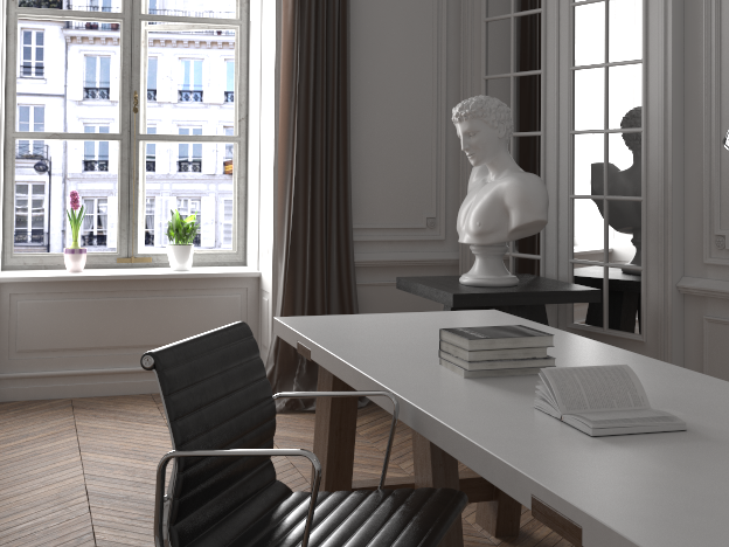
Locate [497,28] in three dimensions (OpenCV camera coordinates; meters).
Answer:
(0.76, -1.39, 5.76)

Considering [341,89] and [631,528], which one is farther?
[341,89]

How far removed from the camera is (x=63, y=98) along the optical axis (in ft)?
28.8

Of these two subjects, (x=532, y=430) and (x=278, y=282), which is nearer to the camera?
(x=532, y=430)

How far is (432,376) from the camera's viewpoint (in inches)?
111

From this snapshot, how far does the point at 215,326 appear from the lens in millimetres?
6168

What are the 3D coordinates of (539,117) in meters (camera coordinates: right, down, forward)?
(0.95, -0.84, 5.53)

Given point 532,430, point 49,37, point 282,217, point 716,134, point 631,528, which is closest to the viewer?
point 631,528

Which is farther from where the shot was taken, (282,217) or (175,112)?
(175,112)

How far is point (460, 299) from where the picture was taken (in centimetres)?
468

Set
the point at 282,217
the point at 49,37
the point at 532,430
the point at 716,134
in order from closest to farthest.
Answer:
the point at 532,430, the point at 716,134, the point at 282,217, the point at 49,37

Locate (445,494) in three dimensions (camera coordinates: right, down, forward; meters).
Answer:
(0.19, 0.50, 2.45)

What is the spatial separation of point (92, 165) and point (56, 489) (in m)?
5.10

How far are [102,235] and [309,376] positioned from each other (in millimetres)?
3903

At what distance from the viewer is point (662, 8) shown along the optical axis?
475 cm

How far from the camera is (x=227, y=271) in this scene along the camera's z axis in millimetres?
6138

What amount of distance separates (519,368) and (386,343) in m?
0.61

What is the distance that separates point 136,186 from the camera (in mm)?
6244

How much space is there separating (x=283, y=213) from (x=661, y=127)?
2105 mm

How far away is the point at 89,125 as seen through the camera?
8.90 metres

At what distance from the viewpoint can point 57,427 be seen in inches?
208

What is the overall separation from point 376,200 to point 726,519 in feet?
14.5

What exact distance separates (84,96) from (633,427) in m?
7.51
